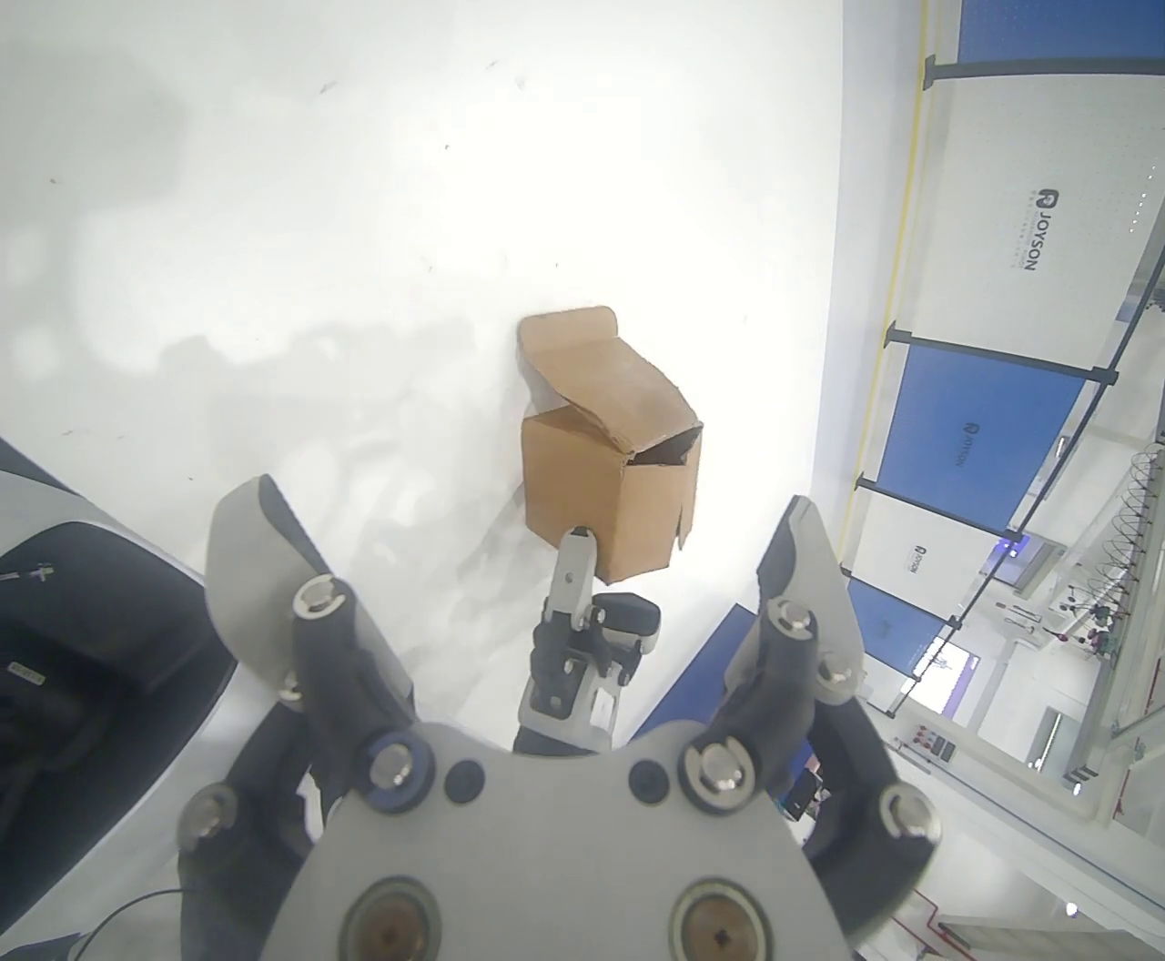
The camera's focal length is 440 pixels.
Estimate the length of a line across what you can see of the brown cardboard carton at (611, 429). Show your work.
True size ≈ 17.1 cm
Edge pixels: (608, 307), (615, 580)
Apparent size = √((615 − 608)² + (580 − 307)²) = 273 px
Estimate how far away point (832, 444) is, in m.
2.87
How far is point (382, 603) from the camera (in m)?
0.25
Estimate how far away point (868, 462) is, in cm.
338.1
